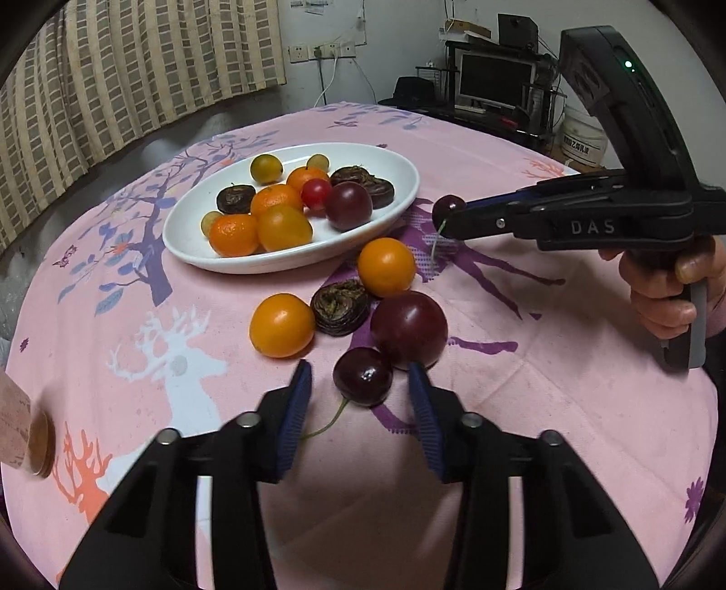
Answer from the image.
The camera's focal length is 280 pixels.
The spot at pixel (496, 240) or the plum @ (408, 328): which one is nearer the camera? plum @ (408, 328)
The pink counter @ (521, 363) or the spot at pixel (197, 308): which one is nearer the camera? pink counter @ (521, 363)
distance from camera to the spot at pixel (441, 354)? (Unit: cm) 13.8
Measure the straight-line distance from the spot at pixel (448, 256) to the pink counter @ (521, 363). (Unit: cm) 10.0
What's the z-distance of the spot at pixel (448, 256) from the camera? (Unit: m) 0.207
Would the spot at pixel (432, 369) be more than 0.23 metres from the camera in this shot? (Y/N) N
